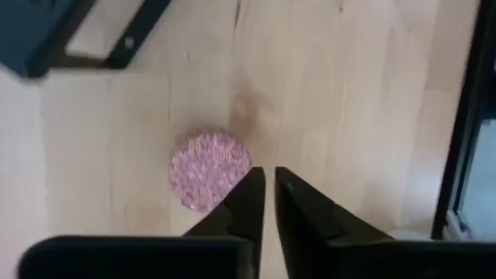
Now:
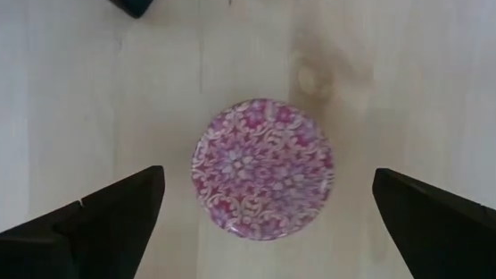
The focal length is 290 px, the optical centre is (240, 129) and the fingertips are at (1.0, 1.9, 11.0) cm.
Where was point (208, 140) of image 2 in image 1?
[179, 158]
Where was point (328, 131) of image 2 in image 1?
[254, 140]
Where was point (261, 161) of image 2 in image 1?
[211, 168]
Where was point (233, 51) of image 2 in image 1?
[191, 90]
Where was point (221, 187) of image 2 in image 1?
[187, 184]
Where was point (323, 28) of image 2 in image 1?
[251, 74]
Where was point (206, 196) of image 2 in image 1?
[178, 190]
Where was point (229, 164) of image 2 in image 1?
[192, 171]
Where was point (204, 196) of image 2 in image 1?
[177, 190]
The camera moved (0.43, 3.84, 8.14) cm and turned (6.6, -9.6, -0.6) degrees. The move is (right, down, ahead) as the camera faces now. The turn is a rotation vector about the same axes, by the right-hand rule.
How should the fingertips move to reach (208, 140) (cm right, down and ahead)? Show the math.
In image 1: (179, 158)
Lens distortion: small
With the camera's turn undone = (179, 158) rotated by (-6.6, 9.6, 0.6) degrees = (227, 191)
Shift in y = 191 − 140 = 51 px
Pixels from centre = 191 − 129 = 62 px
Depth = (focal length × move down − pixels from centre × move ahead) / shift = (290 × 3.84 − 62 × 8.14) / 51 = (1113.6 − 504.68) / 51 = 608.92 / 51 = 11.9 cm
Right of the camera = (x − centre x) × depth / focal length = (208 − 240) × 11.9 / 290 = -1.3 cm
Down from the camera = (y − centre y) × depth / focal length = (140 − 129) × 11.9 / 290 = 0.5 cm
From the fingertips = (right, down, depth) − fingertips = (-1.3, 0.5, 11.9) − (1.0, 1.9, 11.0) = (-2.3, -1.4, 0.9) cm
Would closing now pinch that exact spot? maybe
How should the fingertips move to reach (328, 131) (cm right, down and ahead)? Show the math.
In image 1: (254, 140)
Lens distortion: small
With the camera's turn undone = (254, 140) rotated by (-6.6, 9.6, 0.6) degrees = (304, 175)
Shift in y = 175 − 131 = 44 px
Pixels from centre = 175 − 129 = 46 px
Depth = (focal length × move down − pixels from centre × move ahead) / shift = (290 × 3.84 − 46 × 8.14) / 44 = (1113.6 − 374.44) / 44 = 739.16 / 44 = 16.8 cm
Right of the camera = (x − centre x) × depth / focal length = (328 − 240) × 16.8 / 290 = 5.1 cm
Down from the camera = (y − centre y) × depth / focal length = (131 − 129) × 16.8 / 290 = 0.1 cm
From the fingertips = (right, down, depth) − fingertips = (5.1, 0.1, 16.8) − (1.0, 1.9, 11.0) = (4.1, -1.8, 5.8) cm
Would closing now pinch that exact spot? no
